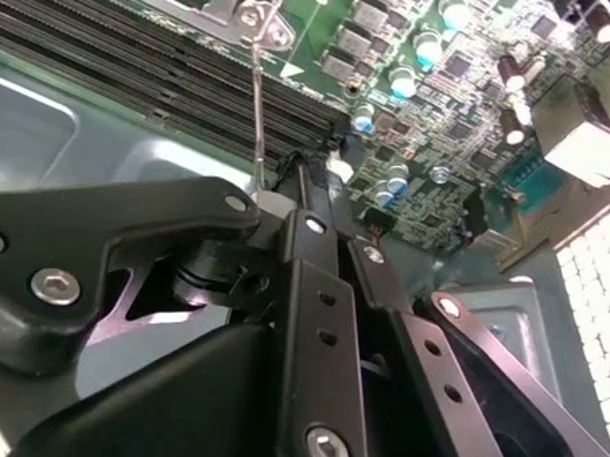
(1) Measure the straight-line distance from the spot at column 599, row 344 to the spot at column 424, row 59. [cm]
Solution: 10.3 cm
(2) how far is it the motherboard at column 473, row 51 to the spot at column 128, row 287
[cm]
Solution: 14.3 cm
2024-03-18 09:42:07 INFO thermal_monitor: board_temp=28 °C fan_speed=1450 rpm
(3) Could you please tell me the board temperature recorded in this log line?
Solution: 28 °C
(4) How distant is the spot at column 32, row 355 from the spot at column 171, row 437? [cm]
Solution: 2.2 cm
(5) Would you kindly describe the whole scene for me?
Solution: A black mechanical gripper with metal screws fills the lower part of the view. Beyond it is a green circuit board with long dark slots on the left and many small components on the right. The board sits in a grey metal tray or case, and a pale grid pattern shows at the right edge.
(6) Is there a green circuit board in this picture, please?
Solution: Yes, there is.
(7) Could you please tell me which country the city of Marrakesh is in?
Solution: Marrakesh is in Morocco.
(8) The motherboard at column 473, row 51 — depth? [cm]
Solution: 18.3 cm
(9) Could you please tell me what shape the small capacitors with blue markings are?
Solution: Cylindrical, with round tops
